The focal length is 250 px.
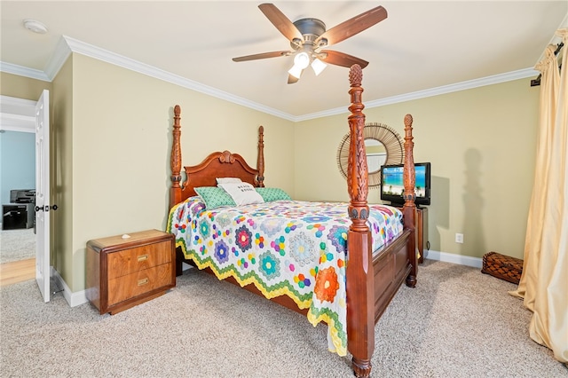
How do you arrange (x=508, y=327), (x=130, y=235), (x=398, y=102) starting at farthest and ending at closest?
1. (x=398, y=102)
2. (x=130, y=235)
3. (x=508, y=327)

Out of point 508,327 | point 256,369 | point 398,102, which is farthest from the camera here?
point 398,102

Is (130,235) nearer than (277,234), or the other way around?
(277,234)

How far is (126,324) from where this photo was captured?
2.02 metres

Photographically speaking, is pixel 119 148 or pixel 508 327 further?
pixel 119 148

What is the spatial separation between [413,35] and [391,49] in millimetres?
252

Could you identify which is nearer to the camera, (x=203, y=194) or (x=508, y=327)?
(x=508, y=327)

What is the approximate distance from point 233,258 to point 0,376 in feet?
5.06

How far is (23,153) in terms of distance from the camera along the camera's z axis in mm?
6805

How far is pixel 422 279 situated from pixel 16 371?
3.51m

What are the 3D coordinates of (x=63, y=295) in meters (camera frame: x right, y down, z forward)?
(-2.26, 1.09, 2.54)

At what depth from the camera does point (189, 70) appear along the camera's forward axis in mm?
2926

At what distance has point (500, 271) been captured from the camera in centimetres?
282

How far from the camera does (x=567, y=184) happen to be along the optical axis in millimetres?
1658

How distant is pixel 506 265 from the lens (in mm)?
2779

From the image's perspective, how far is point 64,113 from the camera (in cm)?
252

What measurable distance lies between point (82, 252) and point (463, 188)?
14.8 ft

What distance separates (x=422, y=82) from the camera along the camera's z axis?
128 inches

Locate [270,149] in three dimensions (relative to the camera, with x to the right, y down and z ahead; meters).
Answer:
(-0.25, -0.73, 4.56)

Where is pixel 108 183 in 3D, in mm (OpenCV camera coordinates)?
(-1801, -59, 2543)

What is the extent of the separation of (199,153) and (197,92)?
2.67ft

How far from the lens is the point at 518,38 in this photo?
2.25 meters

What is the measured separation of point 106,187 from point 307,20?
2456 millimetres
